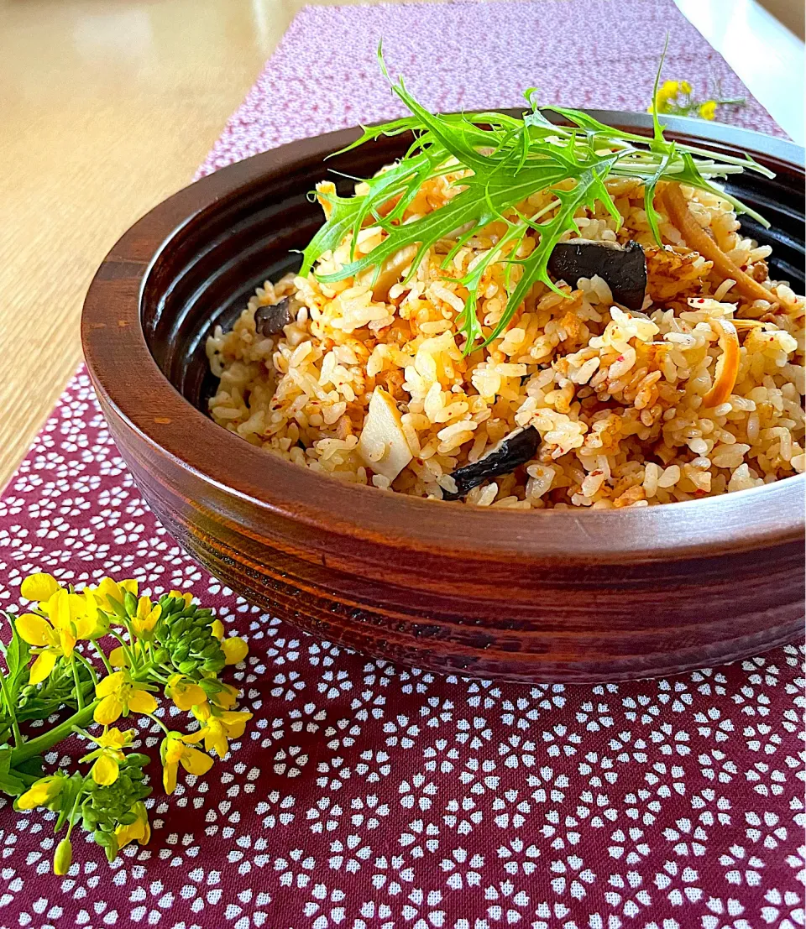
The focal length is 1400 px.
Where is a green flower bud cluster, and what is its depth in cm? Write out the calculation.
Position in the image: (114, 803)
Edges: (95, 840), (139, 753)
Size in pixels = √((139 - 95)² + (840 - 753)²) = 97 px
True size ≈ 2.1 cm
Depth = focal length · true size / size in pixels = 1400 · 2.1 / 97 = 30.3 cm
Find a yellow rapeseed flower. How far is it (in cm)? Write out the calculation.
Position in the image: (54, 631)
Edges: (29, 680), (79, 595)
Size in pixels = √((79 - 29)² + (680 - 595)²) = 99 px
True size ≈ 2.2 cm
Depth = focal length · true size / size in pixels = 1400 · 2.2 / 99 = 31.1 cm
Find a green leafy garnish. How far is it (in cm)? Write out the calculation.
Position in the image: (505, 188)
Edges: (311, 240), (761, 165)
Size in pixels = √((761 - 311)² + (240 - 165)²) = 456 px
True size ≈ 11.6 cm
Depth = focal length · true size / size in pixels = 1400 · 11.6 / 456 = 35.6 cm
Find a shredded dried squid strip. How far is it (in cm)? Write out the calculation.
Position in the image: (710, 245)
Edges: (662, 193), (768, 302)
Size in pixels = √((768 - 662)² + (302 - 193)²) = 152 px
True size ≈ 4.0 cm
Depth = focal length · true size / size in pixels = 1400 · 4.0 / 152 = 36.8 cm
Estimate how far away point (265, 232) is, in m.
0.418
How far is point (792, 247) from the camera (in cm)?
41.3
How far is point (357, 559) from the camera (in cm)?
28.5
